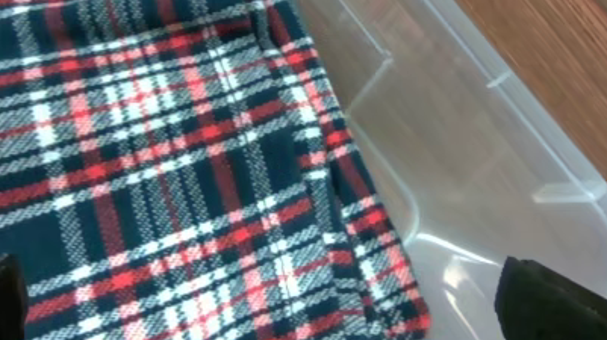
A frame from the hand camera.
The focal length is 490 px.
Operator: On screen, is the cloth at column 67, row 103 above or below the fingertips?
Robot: Above.
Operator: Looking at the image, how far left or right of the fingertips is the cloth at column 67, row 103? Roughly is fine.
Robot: 3 inches left.
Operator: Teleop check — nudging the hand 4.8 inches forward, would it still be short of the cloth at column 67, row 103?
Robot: Nope.
